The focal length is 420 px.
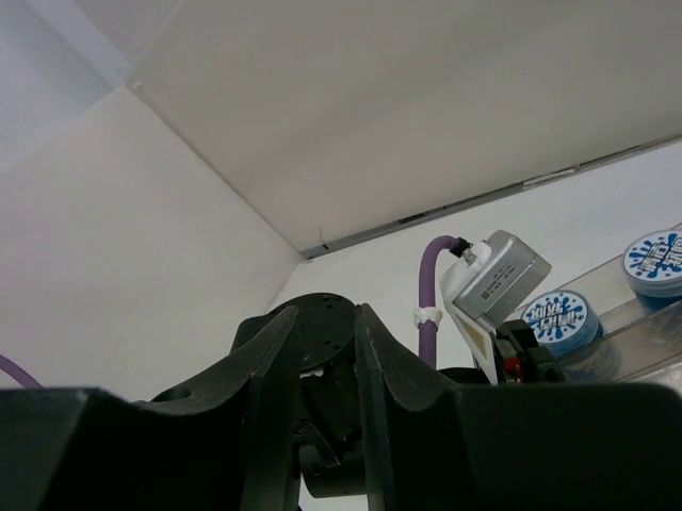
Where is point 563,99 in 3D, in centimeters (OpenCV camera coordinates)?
(31.5, -22.8, 59.6)

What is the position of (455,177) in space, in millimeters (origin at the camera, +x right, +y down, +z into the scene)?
(206, -149, 769)

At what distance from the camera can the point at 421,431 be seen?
1.76 inches

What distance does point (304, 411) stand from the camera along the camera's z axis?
19.8cm

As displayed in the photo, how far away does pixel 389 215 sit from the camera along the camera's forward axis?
907mm

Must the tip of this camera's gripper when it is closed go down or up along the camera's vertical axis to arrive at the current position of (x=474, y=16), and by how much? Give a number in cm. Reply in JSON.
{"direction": "up", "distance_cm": 34.9}

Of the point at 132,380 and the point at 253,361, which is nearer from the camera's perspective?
the point at 253,361

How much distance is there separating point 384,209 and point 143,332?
55.3cm

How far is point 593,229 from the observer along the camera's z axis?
20.69 inches

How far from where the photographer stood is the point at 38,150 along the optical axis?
30.72 inches

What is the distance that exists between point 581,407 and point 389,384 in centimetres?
4.7

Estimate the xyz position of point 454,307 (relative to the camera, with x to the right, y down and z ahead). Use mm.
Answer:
(56, 24, 210)

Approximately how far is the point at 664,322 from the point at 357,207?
654mm

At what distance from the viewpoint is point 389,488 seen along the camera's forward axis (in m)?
0.065

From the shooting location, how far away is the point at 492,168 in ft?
2.372

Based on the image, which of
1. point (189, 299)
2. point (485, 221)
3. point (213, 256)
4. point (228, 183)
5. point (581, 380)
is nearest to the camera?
point (581, 380)

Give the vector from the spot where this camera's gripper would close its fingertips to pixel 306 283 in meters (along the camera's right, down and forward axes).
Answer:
(-0.081, 0.039, 0.839)

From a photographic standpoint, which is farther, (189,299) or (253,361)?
(189,299)

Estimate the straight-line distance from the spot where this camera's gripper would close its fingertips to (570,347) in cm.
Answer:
29.9

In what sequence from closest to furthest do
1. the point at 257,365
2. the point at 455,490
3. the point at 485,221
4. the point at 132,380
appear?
1. the point at 455,490
2. the point at 257,365
3. the point at 485,221
4. the point at 132,380

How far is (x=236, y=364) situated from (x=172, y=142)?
0.991m

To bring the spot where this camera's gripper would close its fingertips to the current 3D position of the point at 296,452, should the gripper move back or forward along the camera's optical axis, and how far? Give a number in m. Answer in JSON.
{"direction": "forward", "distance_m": 0.080}

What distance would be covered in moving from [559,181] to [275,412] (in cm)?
65.9

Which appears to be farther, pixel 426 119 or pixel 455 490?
pixel 426 119

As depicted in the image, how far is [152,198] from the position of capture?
0.906 meters

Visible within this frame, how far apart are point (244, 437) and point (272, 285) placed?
39.71 inches

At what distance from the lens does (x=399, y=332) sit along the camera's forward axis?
634 mm
